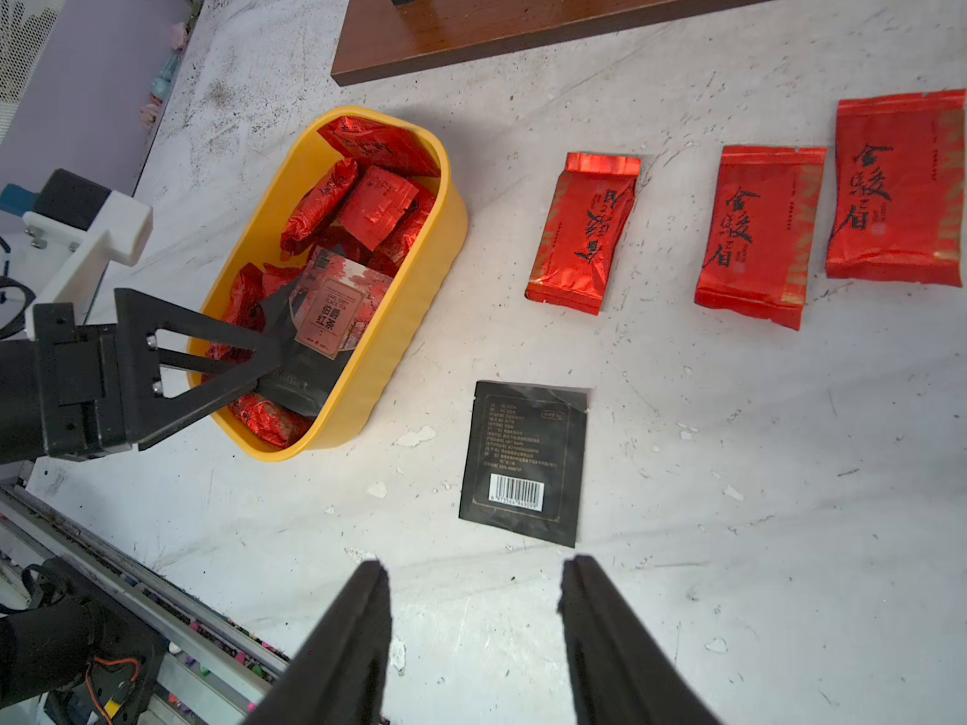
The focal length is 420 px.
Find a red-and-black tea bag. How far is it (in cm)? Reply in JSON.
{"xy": [769, 180], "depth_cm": 25.3}
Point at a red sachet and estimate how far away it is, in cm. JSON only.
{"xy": [899, 136], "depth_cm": 23.3}
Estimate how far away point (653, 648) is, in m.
0.067
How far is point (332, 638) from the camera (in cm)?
7.0
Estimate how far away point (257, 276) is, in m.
0.351
